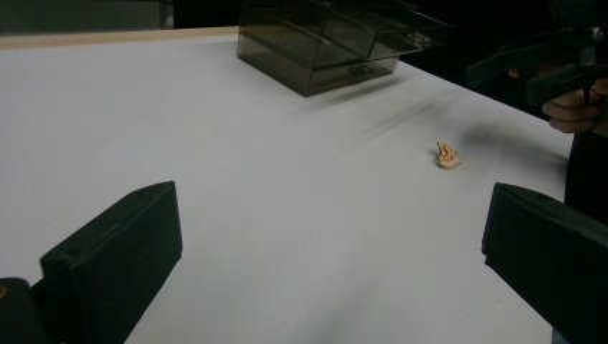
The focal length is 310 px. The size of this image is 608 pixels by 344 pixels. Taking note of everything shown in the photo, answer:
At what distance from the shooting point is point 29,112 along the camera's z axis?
0.812 ft

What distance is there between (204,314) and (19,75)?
29.7 centimetres

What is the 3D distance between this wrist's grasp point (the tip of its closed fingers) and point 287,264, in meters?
0.092

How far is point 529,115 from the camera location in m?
0.528

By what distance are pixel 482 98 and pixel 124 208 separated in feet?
1.998

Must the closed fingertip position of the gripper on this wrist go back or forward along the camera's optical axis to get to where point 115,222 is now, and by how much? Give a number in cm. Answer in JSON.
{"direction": "back", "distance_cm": 4.6}

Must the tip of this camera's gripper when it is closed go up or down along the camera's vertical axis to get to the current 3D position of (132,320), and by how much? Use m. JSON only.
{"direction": "down", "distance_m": 0.026}

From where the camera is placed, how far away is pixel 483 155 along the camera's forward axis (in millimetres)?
365

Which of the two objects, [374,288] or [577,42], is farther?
[577,42]

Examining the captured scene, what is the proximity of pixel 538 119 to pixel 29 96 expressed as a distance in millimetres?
681

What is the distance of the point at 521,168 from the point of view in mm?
360

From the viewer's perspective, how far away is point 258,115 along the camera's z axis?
323mm

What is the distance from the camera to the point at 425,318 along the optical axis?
0.585ft

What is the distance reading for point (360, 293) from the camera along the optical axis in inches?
7.19

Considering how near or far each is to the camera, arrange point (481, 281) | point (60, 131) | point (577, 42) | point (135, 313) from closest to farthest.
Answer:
1. point (135, 313)
2. point (481, 281)
3. point (60, 131)
4. point (577, 42)

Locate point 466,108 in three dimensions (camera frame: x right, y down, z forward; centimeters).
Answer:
(25.7, -9.9, 48.4)

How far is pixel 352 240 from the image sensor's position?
0.704 feet

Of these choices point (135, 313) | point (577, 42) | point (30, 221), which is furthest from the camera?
point (577, 42)

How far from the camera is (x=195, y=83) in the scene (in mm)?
348

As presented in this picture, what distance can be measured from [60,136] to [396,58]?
1.549 feet

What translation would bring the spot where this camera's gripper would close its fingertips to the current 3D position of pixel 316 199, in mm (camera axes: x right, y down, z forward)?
(0, 15, 126)

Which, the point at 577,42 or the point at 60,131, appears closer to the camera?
the point at 60,131

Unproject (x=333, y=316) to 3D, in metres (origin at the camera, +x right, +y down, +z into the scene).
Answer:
(0.017, 0.079, 0.168)

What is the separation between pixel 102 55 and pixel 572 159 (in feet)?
1.874

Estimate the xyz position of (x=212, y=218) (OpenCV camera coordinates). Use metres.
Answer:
(-0.059, 0.031, 0.203)

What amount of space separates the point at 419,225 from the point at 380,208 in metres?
0.032
